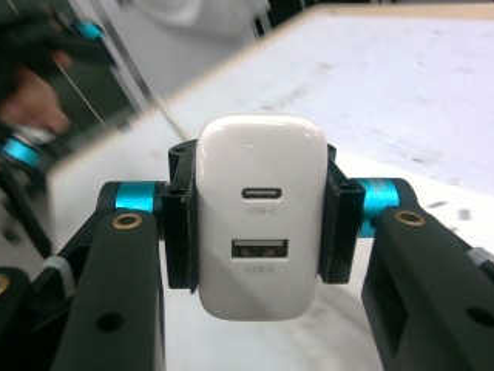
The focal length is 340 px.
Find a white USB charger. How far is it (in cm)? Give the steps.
Pixel: (261, 215)
Edge pixels: (199, 218), (321, 218)
Apparent size = 321 − 199 = 122 px
True size ≈ 3.4 cm
Distance = focal length × true size / apparent size = 340 × 3.4 / 122 = 9.5 cm
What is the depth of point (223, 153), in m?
0.089
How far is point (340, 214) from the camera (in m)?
0.087
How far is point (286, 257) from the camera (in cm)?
9.4
